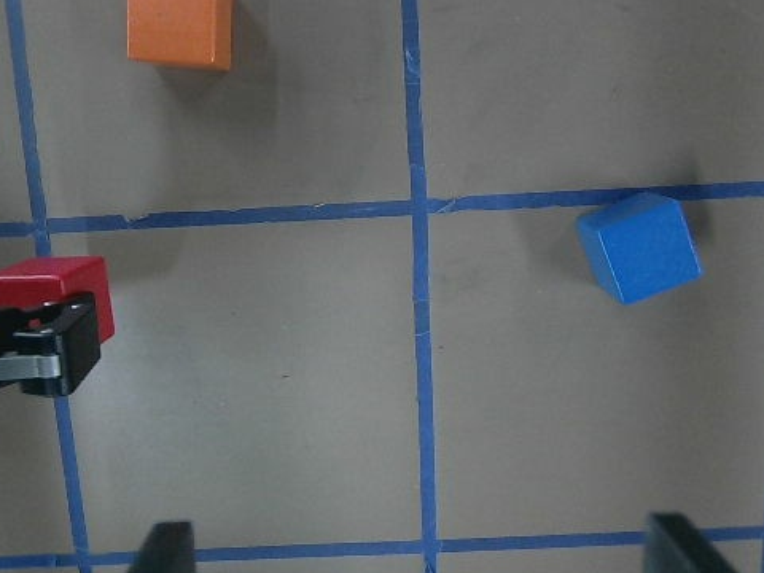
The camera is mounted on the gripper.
The side-to-side move that centers the gripper on the red block at pixel (46, 279) is 16.6 cm left.
The blue block at pixel (637, 242) is positioned to the gripper's right.
The red block at pixel (46, 279) lies ahead of the gripper tips, along the gripper axis, by 20.8 cm.
